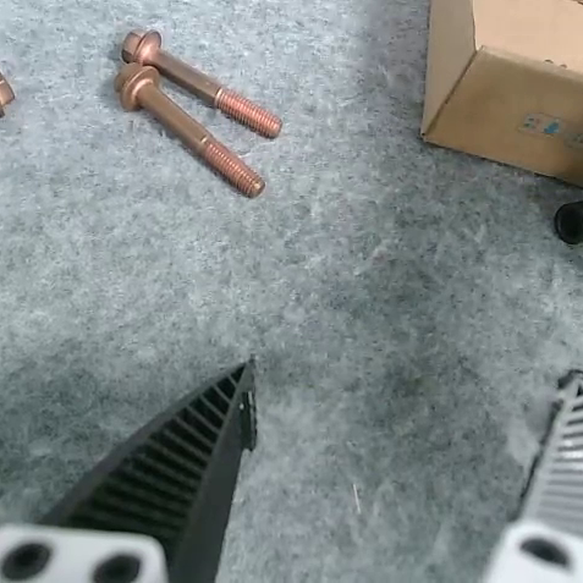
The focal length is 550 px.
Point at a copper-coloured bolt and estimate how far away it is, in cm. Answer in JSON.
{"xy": [141, 48], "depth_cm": 23.4}
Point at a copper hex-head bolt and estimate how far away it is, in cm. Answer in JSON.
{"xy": [138, 91], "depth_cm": 22.7}
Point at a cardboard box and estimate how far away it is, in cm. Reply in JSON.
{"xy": [540, 82], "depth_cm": 21.7}
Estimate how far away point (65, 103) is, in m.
0.231
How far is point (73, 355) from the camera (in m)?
0.184
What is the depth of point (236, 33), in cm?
26.9
